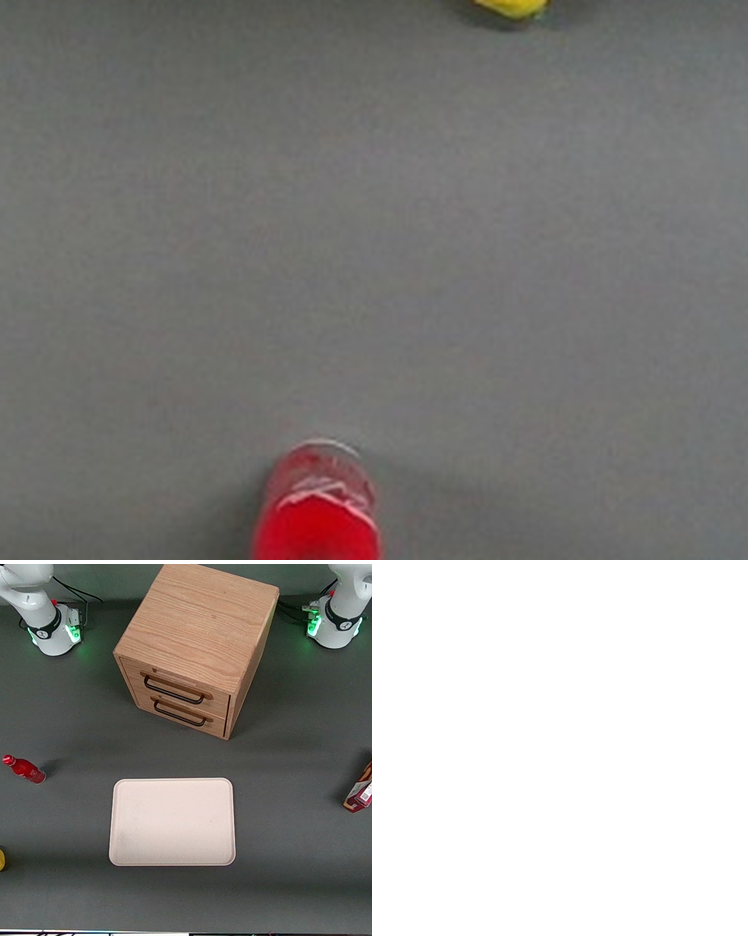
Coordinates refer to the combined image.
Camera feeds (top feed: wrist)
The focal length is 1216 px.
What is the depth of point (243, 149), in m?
0.582
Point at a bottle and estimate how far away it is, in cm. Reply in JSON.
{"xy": [319, 542], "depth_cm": 46.0}
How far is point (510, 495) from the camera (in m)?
0.601
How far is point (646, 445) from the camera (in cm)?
59.8
